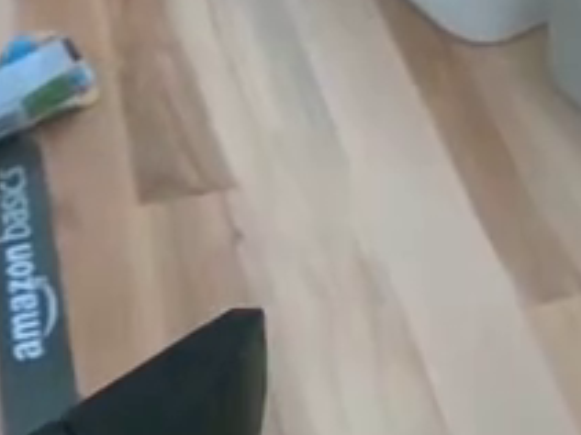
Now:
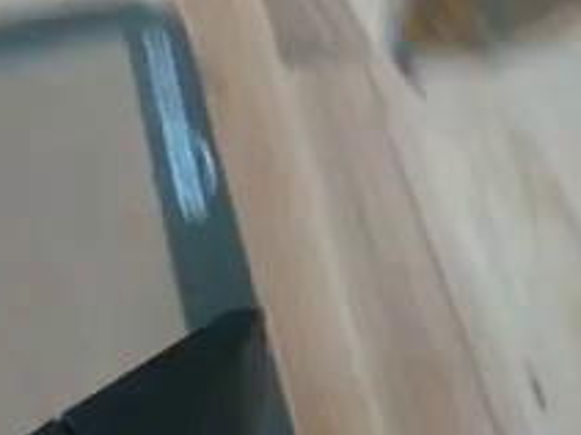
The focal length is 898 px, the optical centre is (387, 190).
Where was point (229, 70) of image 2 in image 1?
[83, 204]
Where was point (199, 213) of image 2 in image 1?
[34, 349]
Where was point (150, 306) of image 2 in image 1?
out of view
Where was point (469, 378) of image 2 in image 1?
out of view
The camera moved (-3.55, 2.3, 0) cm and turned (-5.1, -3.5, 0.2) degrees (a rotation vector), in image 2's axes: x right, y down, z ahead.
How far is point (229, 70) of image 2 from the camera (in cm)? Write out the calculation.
In image 1: (83, 204)
Lens distortion: small
Corrected for the turn = (83, 204) rotated by (5.1, 3.5, -0.2) degrees = (142, 125)
Parallax in x = 142 - 229 = -87 px
Pixels from centre = 142 - 387 = -245 px
Depth = (focal length * move right - pixels from centre * move ahead) / parallax = (898 * (-3.55) - (-245) * 0) / (-87) = (-3187.9 - 0) / (-87) = -3187.9 / (-87) = 36.6 cm
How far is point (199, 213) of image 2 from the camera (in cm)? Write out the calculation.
In image 1: (34, 349)
Lens distortion: small
Corrected for the turn = (34, 349) rotated by (5.1, 3.5, -0.2) degrees = (100, 266)
Parallax in x = 100 - 199 = -99 px
Pixels from centre = 100 - 387 = -287 px
Depth = (focal length * move right - pixels from centre * move ahead) / parallax = (898 * (-3.55) - (-287) * 0) / (-99) = (-3187.9 - 0) / (-99) = -3187.9 / (-99) = 32.2 cm
